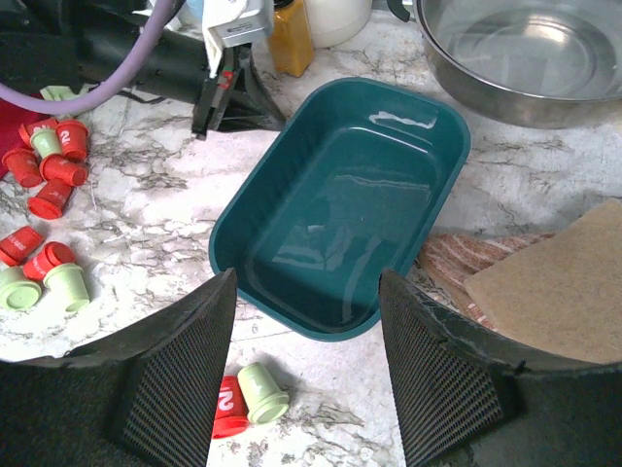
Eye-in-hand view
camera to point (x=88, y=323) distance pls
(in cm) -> Approx. 39.0 cm.
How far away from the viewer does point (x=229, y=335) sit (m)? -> Approx. 0.133 m.
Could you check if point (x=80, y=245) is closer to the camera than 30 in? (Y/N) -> Y.
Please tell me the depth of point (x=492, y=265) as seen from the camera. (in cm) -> Approx. 30.8 cm.
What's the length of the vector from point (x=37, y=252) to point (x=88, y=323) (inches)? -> Approx. 4.8 in.
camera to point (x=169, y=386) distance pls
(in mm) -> Approx. 79 mm.
